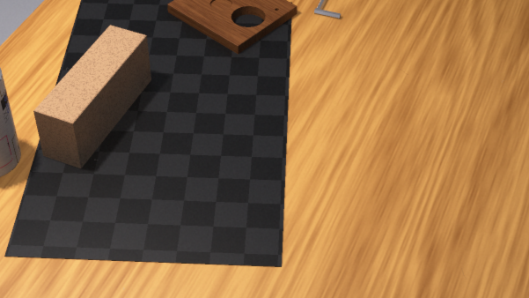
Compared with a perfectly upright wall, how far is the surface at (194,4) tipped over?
About 90 degrees
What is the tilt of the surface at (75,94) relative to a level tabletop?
About 0 degrees
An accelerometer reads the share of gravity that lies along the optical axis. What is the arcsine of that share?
About 45 degrees
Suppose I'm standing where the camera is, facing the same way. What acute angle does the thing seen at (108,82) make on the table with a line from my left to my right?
About 66 degrees
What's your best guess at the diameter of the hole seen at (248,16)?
About 43 millimetres
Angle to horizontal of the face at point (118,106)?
About 90 degrees
